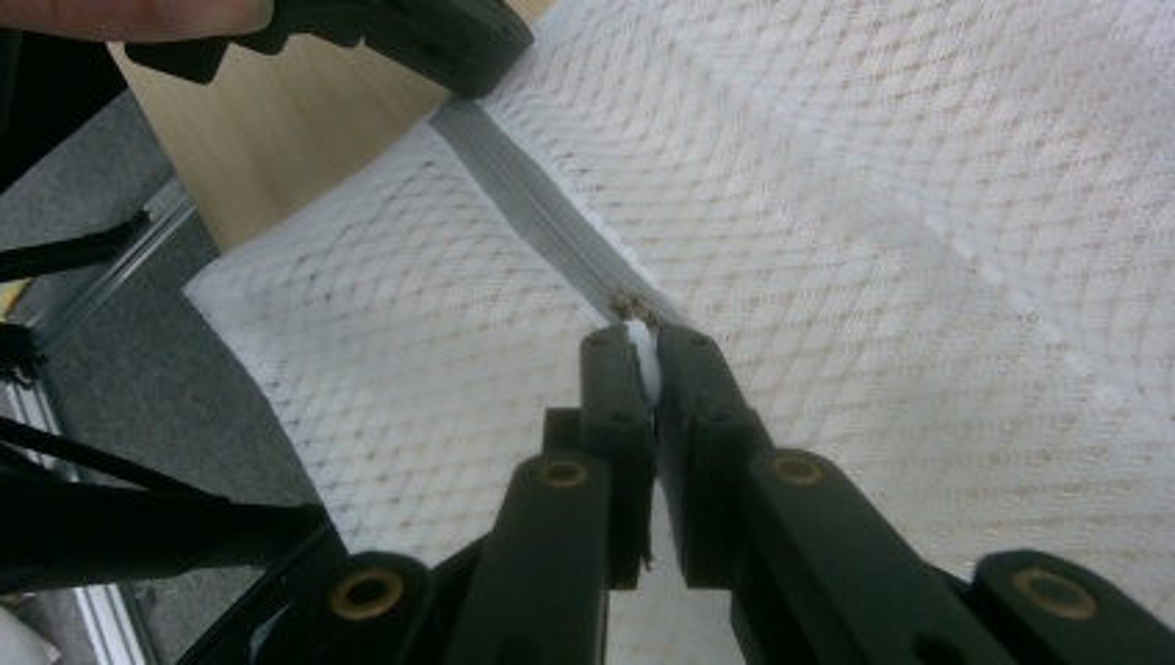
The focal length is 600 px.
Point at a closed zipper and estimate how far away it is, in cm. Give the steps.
Pixel: (536, 195)
Endpoints: (530, 242), (572, 202)
Size in the image = √((572 - 530)² + (242 - 202)²) = 58 px
Actual size ≈ 1.6 cm
Distance = focal length × actual size / size in the image = 600 × 1.6 / 58 = 16.6 cm
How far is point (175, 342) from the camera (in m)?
1.036
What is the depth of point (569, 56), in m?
0.174
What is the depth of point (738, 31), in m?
0.161
